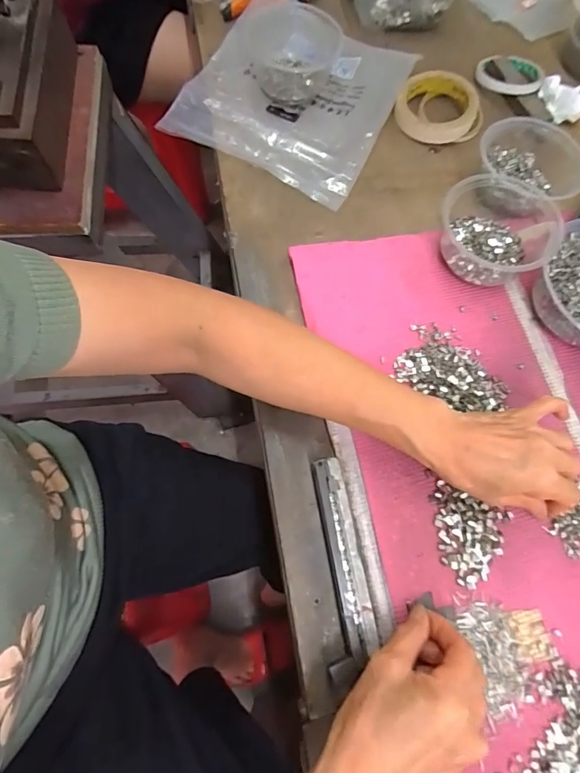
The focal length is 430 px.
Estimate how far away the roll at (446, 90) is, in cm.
54.2
